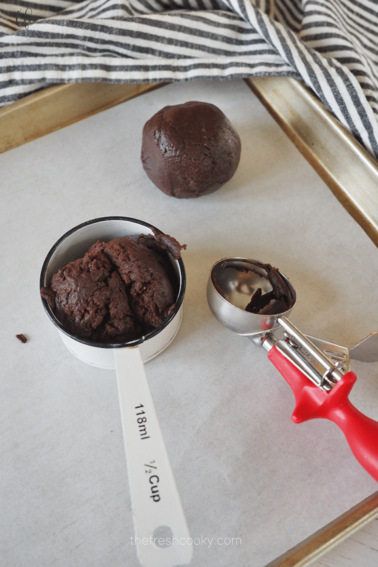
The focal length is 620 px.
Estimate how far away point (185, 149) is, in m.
0.392
